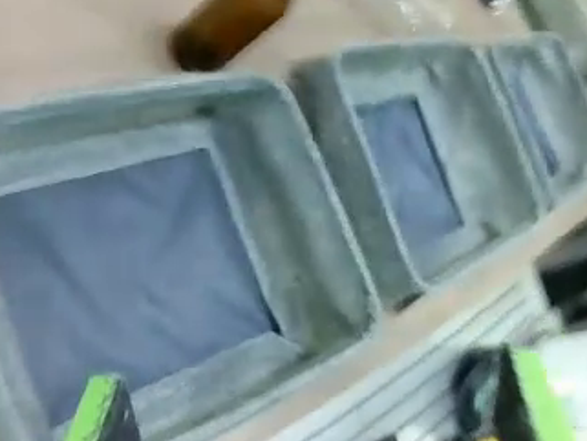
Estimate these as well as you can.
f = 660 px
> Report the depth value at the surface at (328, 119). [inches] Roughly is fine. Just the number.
22
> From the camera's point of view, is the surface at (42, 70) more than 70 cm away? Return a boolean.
false
